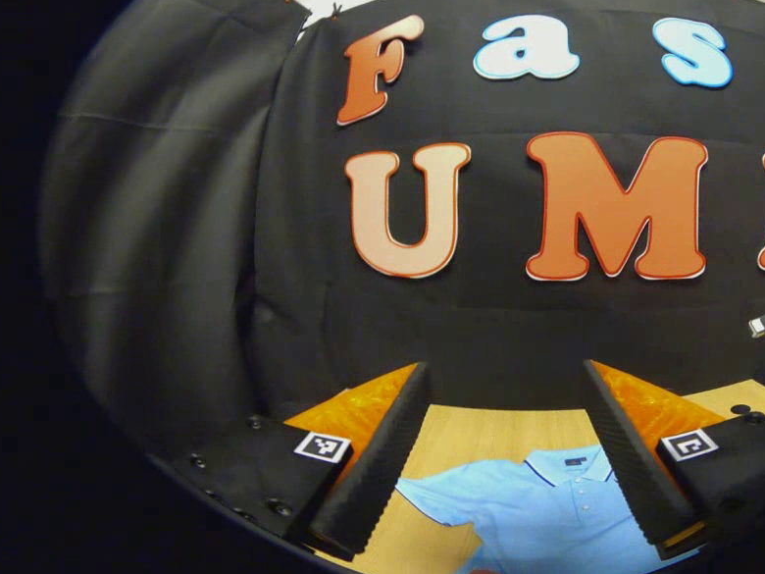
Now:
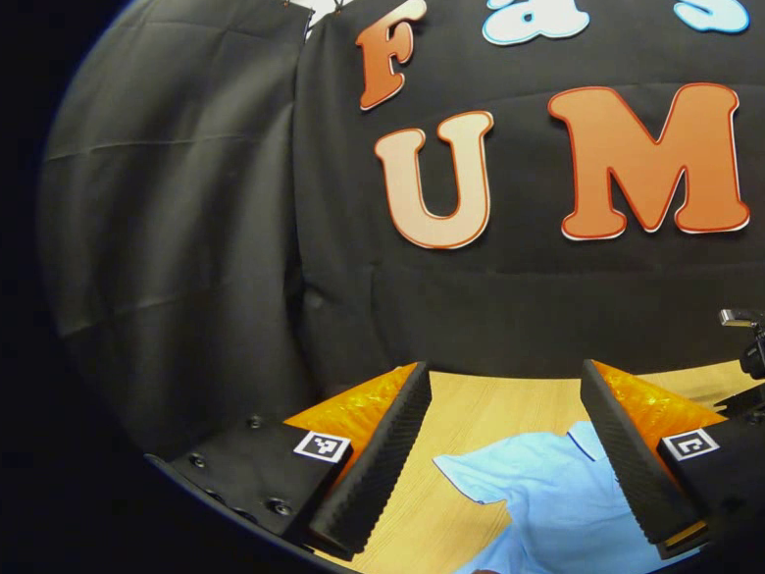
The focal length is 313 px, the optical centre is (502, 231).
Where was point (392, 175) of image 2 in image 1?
[360, 196]
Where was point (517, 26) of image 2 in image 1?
[508, 61]
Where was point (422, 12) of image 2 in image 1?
[417, 32]
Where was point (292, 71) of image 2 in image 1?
[276, 72]
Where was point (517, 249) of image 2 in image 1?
[478, 284]
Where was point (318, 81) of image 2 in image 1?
[299, 87]
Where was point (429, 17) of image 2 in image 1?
[423, 38]
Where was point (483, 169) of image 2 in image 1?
[454, 202]
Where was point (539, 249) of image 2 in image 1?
[501, 285]
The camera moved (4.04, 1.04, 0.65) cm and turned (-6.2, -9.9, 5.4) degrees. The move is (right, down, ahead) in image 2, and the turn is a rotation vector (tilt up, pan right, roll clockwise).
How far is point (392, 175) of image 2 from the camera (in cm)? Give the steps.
Same point in image 1: (360, 196)
Lens distortion: too large to triangulate
Depth ≈ 72.7 cm
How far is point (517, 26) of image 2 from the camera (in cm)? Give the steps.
Same point in image 1: (508, 61)
Lens distortion: too large to triangulate
Depth ≈ 55.7 cm
